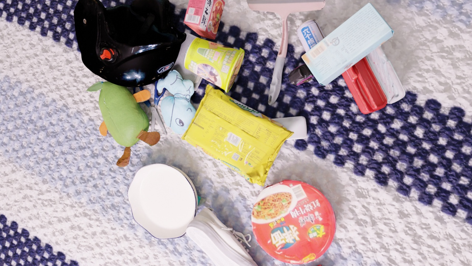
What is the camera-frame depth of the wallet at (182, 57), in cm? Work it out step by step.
Edge pixels: (186, 33), (196, 90)
True size parallel to the image plane ≈ 15.3 cm
Size in pixels = sqrt((196 - 186)^2 + (90 - 33)^2) = 58 px
Focal length ≈ 340 px
Distance = focal length * true size / size in pixels = 340 * 15.3 / 58 = 89.7 cm
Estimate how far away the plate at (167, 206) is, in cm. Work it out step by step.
Edge pixels: (163, 163), (163, 239)
True size parallel to the image plane ≈ 19.9 cm
Size in pixels = 239 - 163 = 76 px
Distance = focal length * true size / size in pixels = 340 * 19.9 / 76 = 89.0 cm
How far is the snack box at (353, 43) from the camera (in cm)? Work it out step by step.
Edge pixels: (311, 73), (382, 18)
True size parallel to the image plane ≈ 18.9 cm
Size in pixels = sqrt((382 - 311)^2 + (73 - 18)^2) = 90 px
Distance = focal length * true size / size in pixels = 340 * 18.9 / 90 = 71.4 cm
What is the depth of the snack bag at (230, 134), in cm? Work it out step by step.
Edge pixels: (195, 113), (275, 158)
True size parallel to the image plane ≈ 22.1 cm
Size in pixels = sqrt((275 - 195)^2 + (158 - 113)^2) = 92 px
Distance = focal length * true size / size in pixels = 340 * 22.1 / 92 = 81.7 cm
